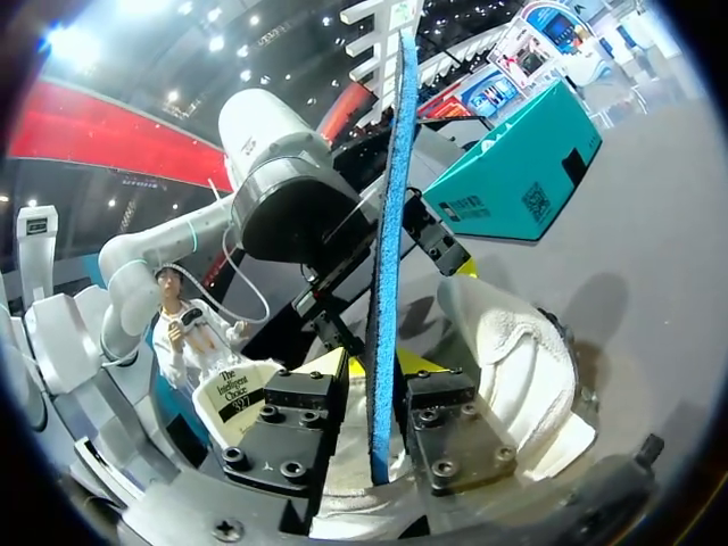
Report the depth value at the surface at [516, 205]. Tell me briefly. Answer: Somewhere near 0.9 ft.
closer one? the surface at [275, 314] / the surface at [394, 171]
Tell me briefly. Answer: the surface at [394, 171]
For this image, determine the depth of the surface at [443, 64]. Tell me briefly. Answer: Maybe 19.1 ft.
